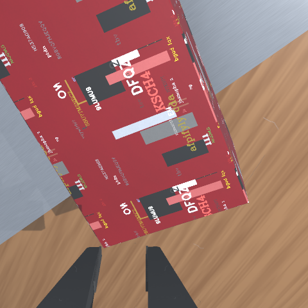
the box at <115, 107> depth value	20.9 centimetres
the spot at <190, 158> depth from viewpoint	21.9 centimetres
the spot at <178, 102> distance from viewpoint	20.5 centimetres
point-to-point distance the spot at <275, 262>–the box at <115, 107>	23.9 centimetres
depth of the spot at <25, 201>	34.7 centimetres
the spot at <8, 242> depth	37.2 centimetres
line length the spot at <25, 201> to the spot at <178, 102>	20.3 centimetres
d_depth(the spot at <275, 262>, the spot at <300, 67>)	8.2 centimetres
